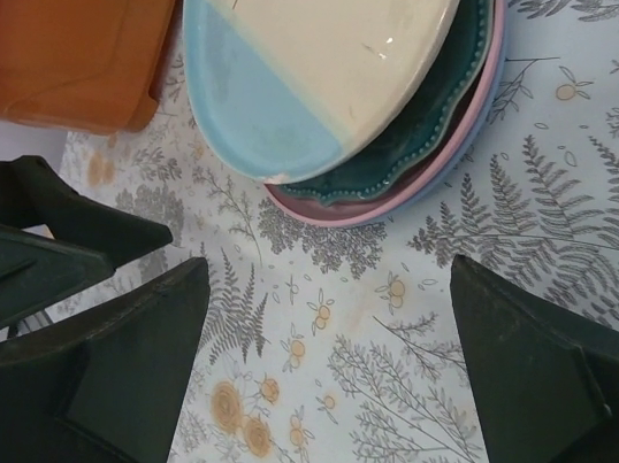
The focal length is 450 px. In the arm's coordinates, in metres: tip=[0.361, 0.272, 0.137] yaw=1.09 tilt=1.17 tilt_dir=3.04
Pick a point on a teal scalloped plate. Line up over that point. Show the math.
Teal scalloped plate: pixel (417, 131)
Going straight down, the gripper lands at: (480, 274)
Gap right in the image ≈ -0.010 m
Gap up in the image ≈ 0.069 m
Image right, in the arm's axes = (cos(yaw), sin(yaw)) = (cos(1.09), sin(1.09)) = (0.462, 0.887)
Image up, in the arm's axes = (-sin(yaw), cos(yaw)) = (-0.887, 0.462)
Move = gap right * image right + gap up * image up = -0.010 * (0.462, 0.887) + 0.069 * (-0.887, 0.462) = (-0.066, 0.023) m
Goal = tip + move = (0.361, 0.272) + (-0.066, 0.023) = (0.295, 0.295) m
Distance to move = sqrt((-0.066)^2 + 0.023^2) = 0.070 m
Already lined up (within 0.02 m)? 0.070 >= 0.02, so no
